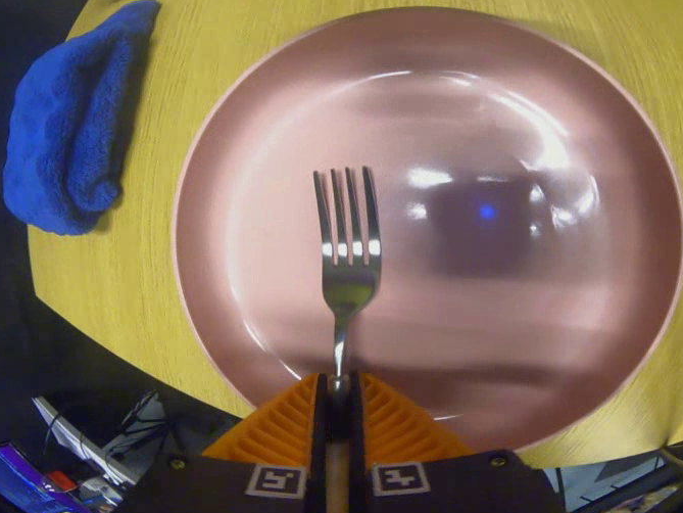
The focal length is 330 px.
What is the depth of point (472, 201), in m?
0.12
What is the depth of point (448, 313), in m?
0.12
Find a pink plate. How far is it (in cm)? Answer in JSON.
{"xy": [511, 324], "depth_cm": 11.5}
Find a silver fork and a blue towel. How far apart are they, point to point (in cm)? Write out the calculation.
Silver fork: at (353, 255), depth ~ 13.2 cm
Blue towel: at (94, 74), depth ~ 13.3 cm
Difference in the image plane ~ 19.9 cm
Depth difference = 13.3 - 13.2 = 0.1 cm
Straight-line distance = sqrt(difference in the image plane**2 + depth difference**2) = sqrt(19.9**2 + 0.1**2) = 19.9 cm
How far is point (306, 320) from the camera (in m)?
0.14
